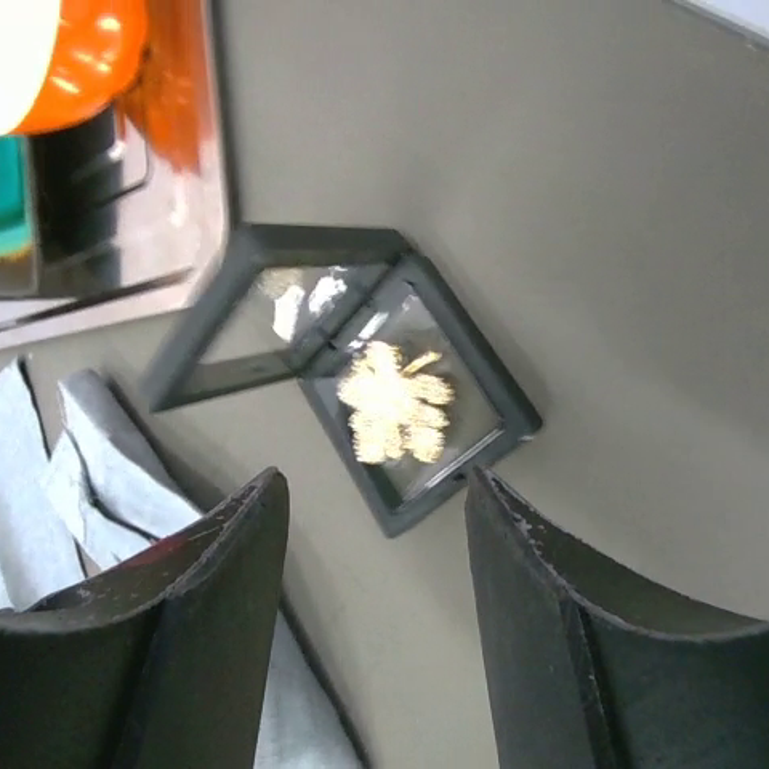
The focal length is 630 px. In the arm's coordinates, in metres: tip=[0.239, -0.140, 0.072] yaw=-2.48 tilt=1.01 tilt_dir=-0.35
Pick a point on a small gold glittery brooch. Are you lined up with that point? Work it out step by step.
Small gold glittery brooch: pixel (398, 420)
Spot straight below the gripper: (494, 447)
Gap right in the picture ≈ -0.035 m
Gap up in the picture ≈ 0.006 m
Picture right, in the arm's axes = (cos(yaw), sin(yaw)) = (cos(-2.48), sin(-2.48)) = (-0.789, -0.614)
Picture up, in the arm's axes = (-sin(yaw), cos(yaw)) = (0.614, -0.789)
Move = gap right · picture right + gap up · picture up = -0.035 · (-0.789, -0.614) + 0.006 · (0.614, -0.789) = (0.031, 0.017) m
Goal = tip + move = (0.239, -0.140) + (0.031, 0.017) = (0.270, -0.123) m
Distance to move = √(0.031² + 0.017²) = 0.035 m
Lined up (within 0.02 m)? 0.035 ≥ 0.02, so no
